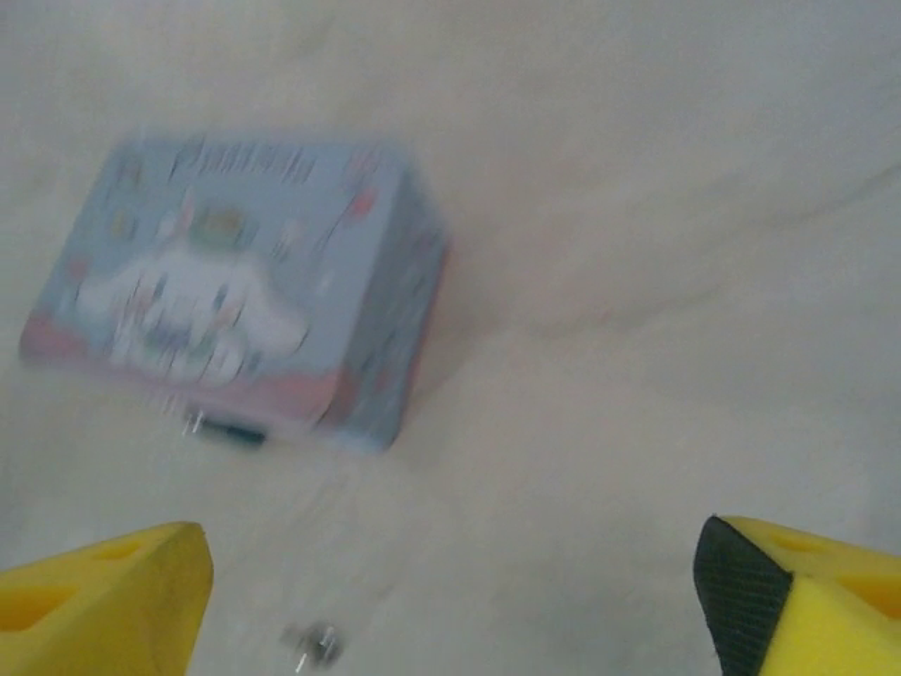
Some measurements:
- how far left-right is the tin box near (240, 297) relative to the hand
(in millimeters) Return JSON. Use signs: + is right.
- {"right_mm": -88}
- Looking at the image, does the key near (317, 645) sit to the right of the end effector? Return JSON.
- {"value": false}
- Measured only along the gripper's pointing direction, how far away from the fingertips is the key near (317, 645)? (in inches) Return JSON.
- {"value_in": 3.7}
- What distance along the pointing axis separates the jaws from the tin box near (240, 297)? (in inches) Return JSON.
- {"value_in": 5.8}
